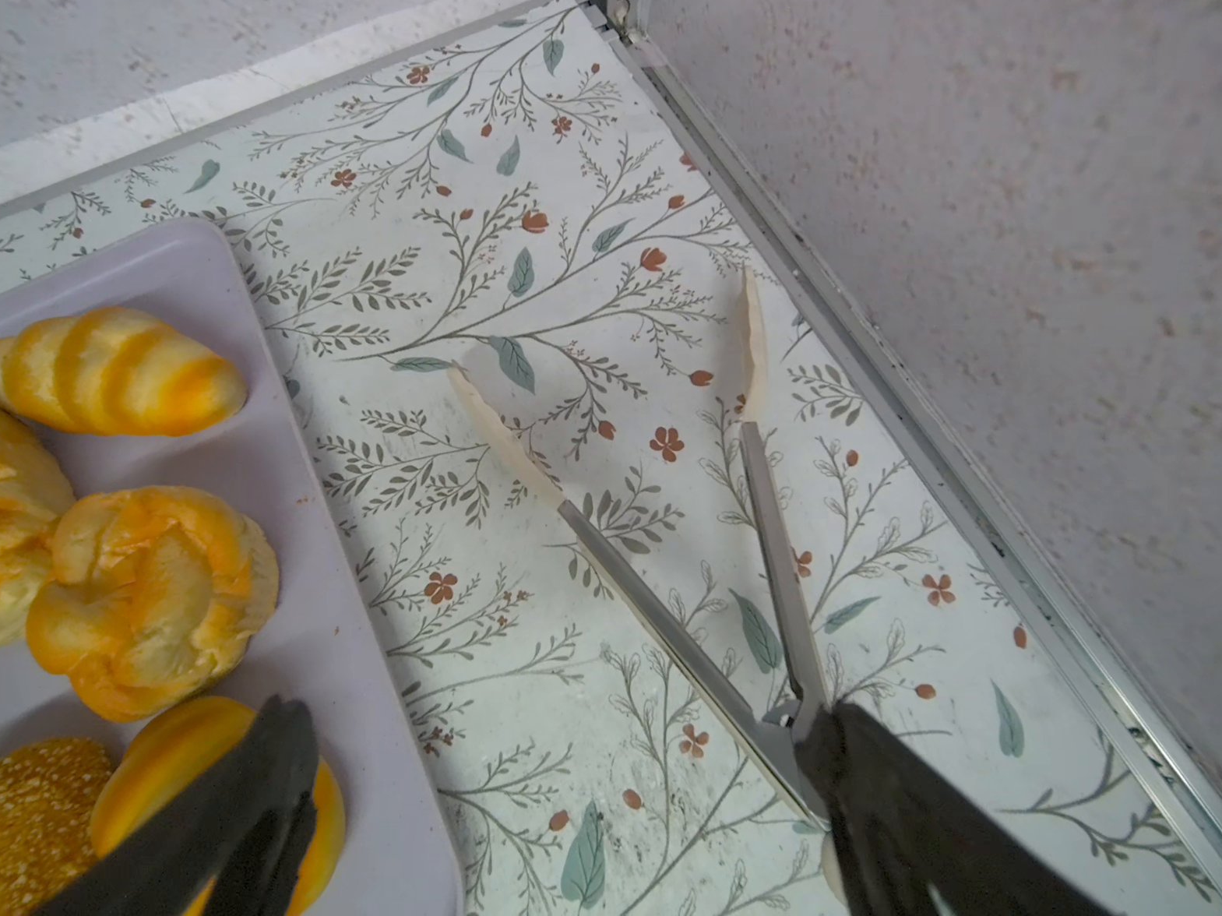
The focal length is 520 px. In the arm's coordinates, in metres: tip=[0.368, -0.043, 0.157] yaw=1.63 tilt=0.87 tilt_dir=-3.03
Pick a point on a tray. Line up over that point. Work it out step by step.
Tray: at (166, 271)
Spot straight below the gripper: (590, 698)
Error right in the picture ≈ -0.246 m
Error up in the picture ≈ 0.215 m
Picture right, in the arm's axes = (cos(yaw), sin(yaw)) = (cos(1.63), sin(1.63)) = (-0.059, 0.998)
Picture up, in the arm's axes = (-sin(yaw), cos(yaw)) = (-0.998, -0.059)
Move = error right × picture right + error up × picture up = -0.246 × (-0.059, 0.998) + 0.215 × (-0.998, -0.059) = (-0.200, -0.258) m
New position = tip + move = (0.368, -0.043) + (-0.200, -0.258) = (0.168, -0.301) m
Distance to move = √((-0.200)² + (-0.258)²) = 0.326 m
Lined up to begin with (within 0.02 m)? 0.326 ≥ 0.02, so no
